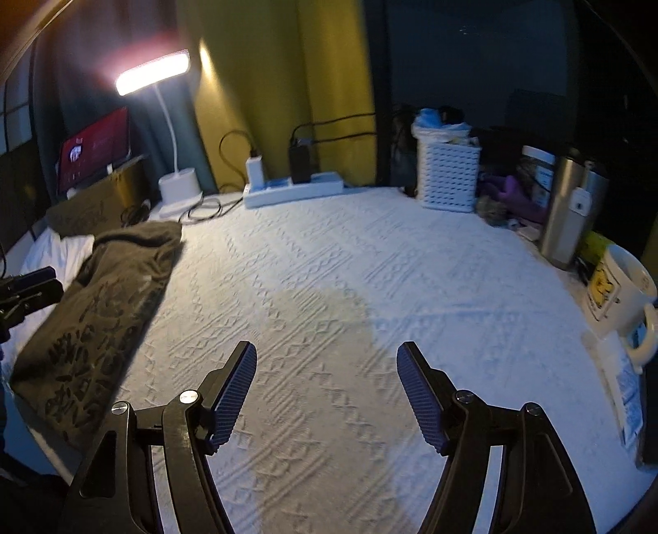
**Question:** Under 10 centimetres from the camera, point (483, 295)?
**Answer:** No.

**Question:** Under 20 centimetres from the camera, point (316, 430)?
**Answer:** Yes.

**Question:** Under 30 centimetres from the camera, point (344, 176)?
**Answer:** No.

